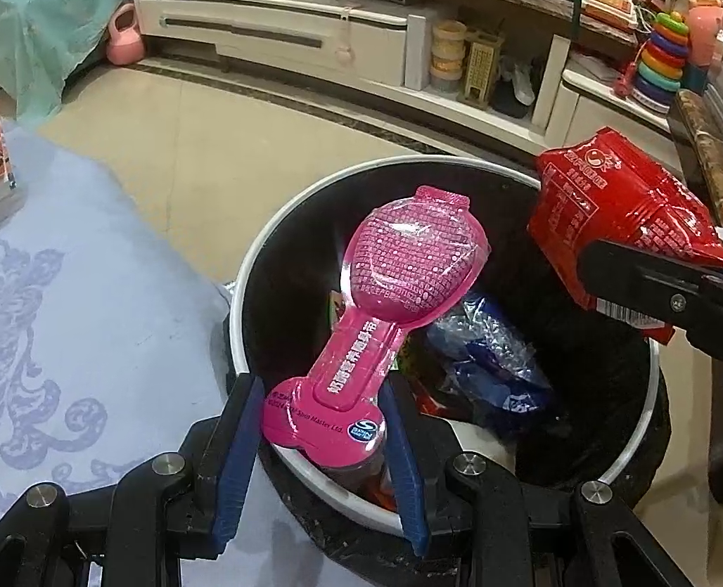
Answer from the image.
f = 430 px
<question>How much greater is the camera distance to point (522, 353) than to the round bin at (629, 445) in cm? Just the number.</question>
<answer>10.8</answer>
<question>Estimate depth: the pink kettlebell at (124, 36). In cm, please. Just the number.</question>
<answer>132.7</answer>
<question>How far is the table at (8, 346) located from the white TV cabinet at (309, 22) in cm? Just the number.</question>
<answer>117.9</answer>
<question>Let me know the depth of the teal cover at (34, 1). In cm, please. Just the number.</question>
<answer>94.6</answer>
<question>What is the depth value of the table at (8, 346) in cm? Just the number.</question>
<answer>17.5</answer>
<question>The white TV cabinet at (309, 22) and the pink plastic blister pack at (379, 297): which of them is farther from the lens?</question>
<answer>white TV cabinet</answer>
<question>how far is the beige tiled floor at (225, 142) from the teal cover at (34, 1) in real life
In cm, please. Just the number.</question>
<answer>100.0</answer>
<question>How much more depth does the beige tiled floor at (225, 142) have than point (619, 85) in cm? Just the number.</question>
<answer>33.6</answer>
